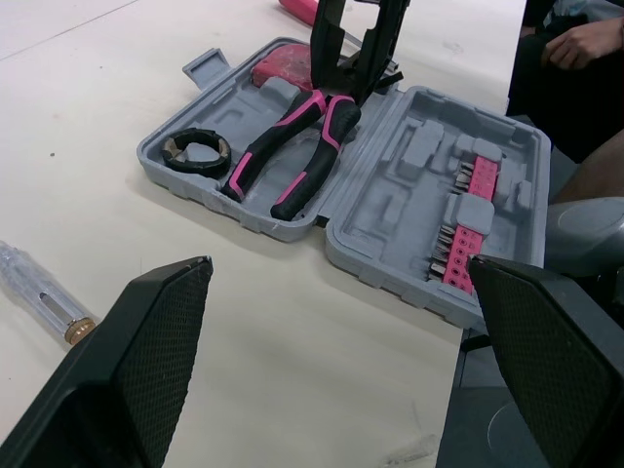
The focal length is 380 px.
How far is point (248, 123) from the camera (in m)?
0.28
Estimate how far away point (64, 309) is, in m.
0.18
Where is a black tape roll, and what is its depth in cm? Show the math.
Position in the image: (213, 170)
Edge pixels: (163, 144), (230, 158)
Size in pixels = √((230 − 163)² + (158 − 144)²) = 68 px
Real size ≈ 4.5 cm
Depth = focal length × real size / size in pixels = 380 × 4.5 / 68 = 25.1 cm
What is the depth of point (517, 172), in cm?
27.8
